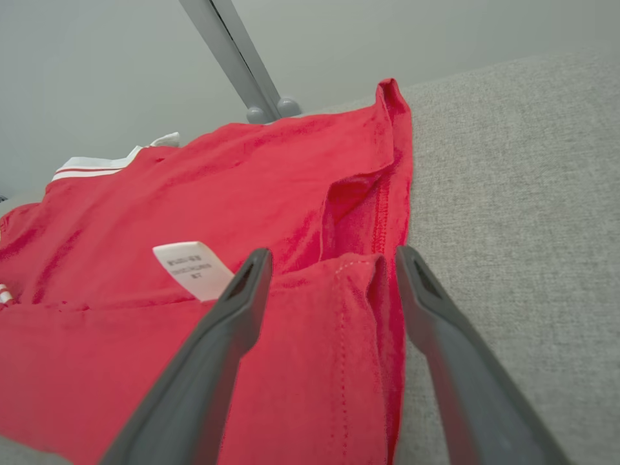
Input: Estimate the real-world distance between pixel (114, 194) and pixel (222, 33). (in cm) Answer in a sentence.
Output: The distance is about 37.4 centimeters.
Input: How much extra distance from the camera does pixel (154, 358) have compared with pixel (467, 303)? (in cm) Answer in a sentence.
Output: It's 3.1 centimeters deeper.
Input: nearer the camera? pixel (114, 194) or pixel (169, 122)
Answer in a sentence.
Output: Pixel (114, 194) is nearer.
